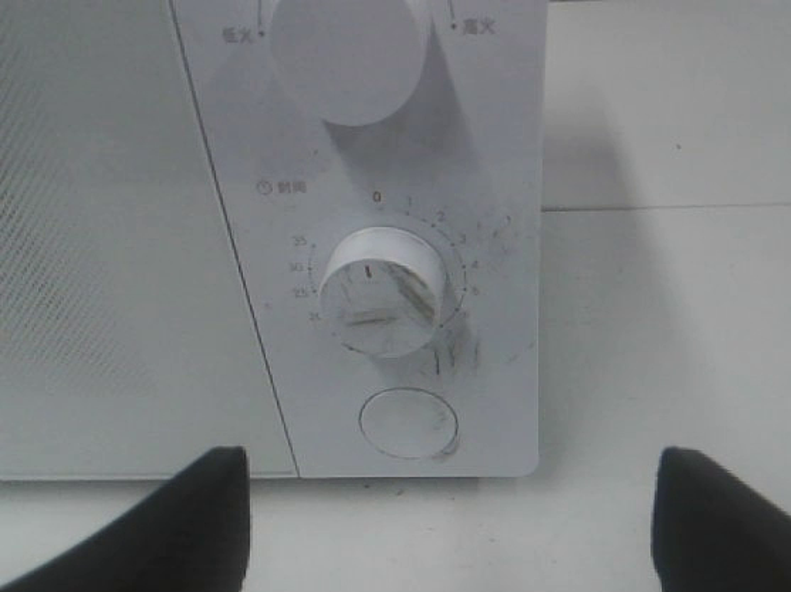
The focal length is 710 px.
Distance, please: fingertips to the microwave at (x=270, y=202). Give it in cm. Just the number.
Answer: 12.1
